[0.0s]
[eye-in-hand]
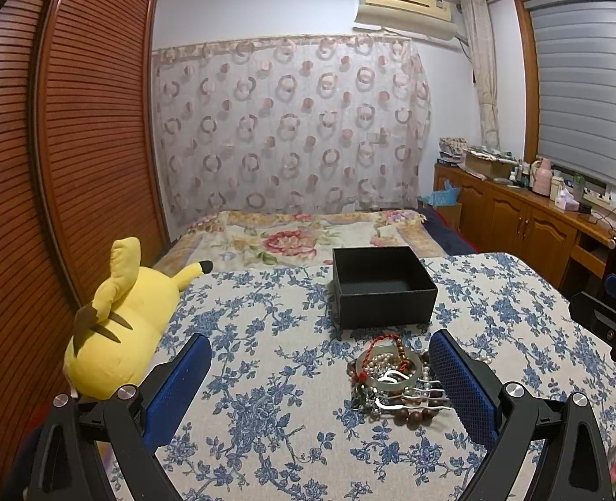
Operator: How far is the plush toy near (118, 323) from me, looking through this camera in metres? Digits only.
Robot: 0.48
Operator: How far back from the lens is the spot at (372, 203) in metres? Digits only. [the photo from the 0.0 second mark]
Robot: 2.31
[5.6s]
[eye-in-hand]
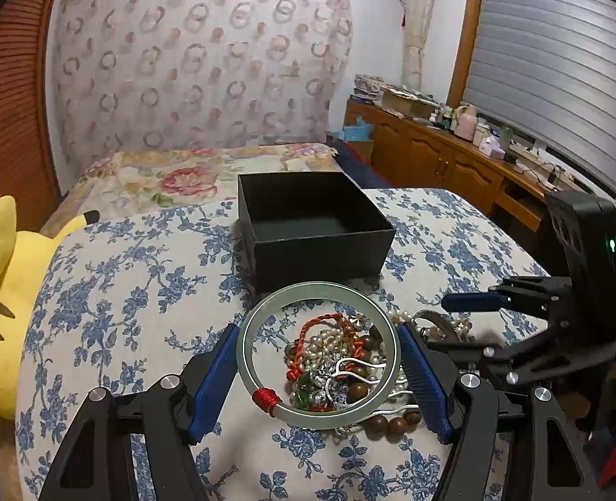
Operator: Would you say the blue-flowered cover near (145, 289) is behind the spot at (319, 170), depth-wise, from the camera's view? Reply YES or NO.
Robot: NO
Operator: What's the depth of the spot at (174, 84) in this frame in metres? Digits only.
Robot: 1.49
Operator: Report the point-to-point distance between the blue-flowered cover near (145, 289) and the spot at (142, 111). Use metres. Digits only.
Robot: 1.94
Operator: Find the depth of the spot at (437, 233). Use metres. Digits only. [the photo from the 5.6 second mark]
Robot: 0.36
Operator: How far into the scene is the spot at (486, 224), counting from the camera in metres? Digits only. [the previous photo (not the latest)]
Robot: 1.59
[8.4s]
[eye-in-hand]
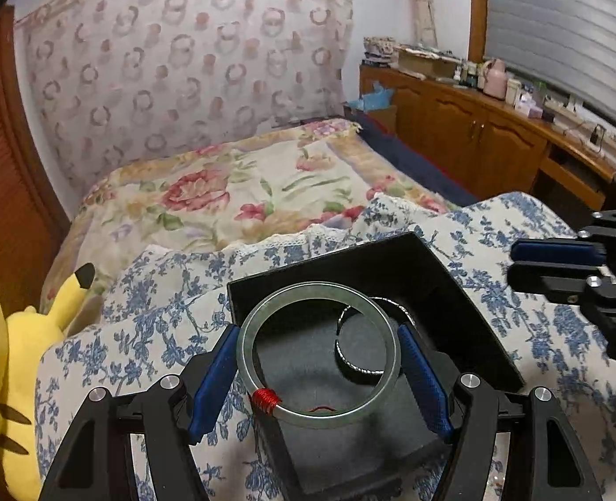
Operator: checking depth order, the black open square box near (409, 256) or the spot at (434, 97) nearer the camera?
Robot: black open square box near (409, 256)
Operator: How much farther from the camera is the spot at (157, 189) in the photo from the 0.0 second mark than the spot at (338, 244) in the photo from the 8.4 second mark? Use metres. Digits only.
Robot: 0.62
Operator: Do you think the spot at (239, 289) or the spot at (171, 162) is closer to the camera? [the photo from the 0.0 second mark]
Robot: spot at (239, 289)
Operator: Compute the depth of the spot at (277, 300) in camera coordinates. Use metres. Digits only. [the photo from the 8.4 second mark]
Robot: 0.13
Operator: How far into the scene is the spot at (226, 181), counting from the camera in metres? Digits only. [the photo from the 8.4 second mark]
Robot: 0.92
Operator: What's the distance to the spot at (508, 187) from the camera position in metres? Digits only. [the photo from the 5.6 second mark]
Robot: 1.09
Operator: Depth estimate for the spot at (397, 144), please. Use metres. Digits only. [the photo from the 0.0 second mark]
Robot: 2.09
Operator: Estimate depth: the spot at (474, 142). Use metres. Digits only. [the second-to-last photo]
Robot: 1.38
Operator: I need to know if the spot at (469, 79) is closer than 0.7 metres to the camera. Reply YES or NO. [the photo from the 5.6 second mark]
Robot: NO
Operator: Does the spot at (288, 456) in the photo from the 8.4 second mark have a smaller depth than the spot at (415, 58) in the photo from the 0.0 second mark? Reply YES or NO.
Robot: YES
